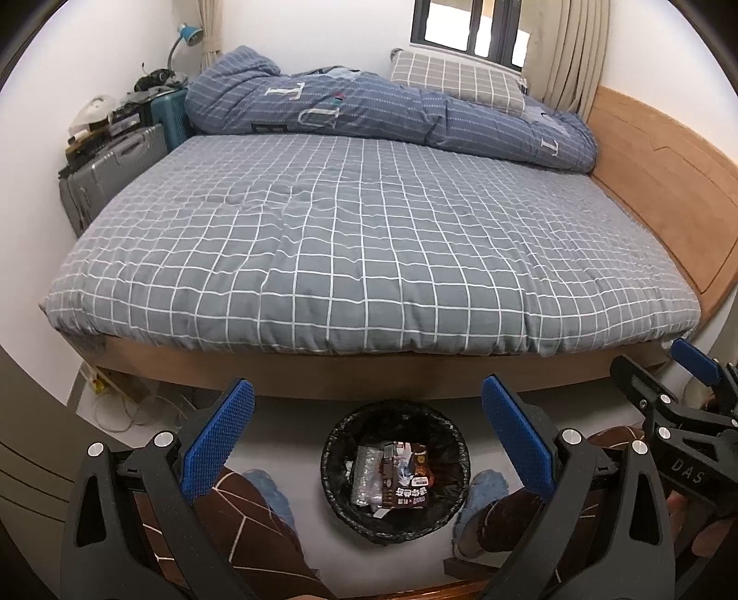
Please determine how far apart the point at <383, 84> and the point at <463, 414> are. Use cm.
117 centimetres
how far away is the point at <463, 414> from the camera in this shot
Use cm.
78 centimetres
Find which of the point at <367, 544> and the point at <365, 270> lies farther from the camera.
the point at <367, 544>
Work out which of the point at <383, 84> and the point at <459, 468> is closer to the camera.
the point at <459, 468>
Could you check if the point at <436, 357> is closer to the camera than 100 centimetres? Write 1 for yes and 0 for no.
1
